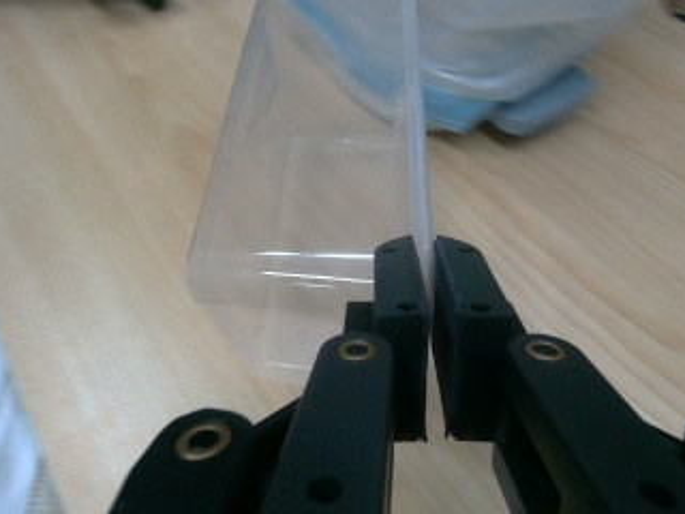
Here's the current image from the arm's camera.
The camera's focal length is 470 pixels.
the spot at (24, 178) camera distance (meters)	0.274
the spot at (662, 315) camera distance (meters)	0.215
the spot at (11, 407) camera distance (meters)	0.234
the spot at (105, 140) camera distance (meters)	0.289
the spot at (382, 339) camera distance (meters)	0.074
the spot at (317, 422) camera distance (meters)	0.057
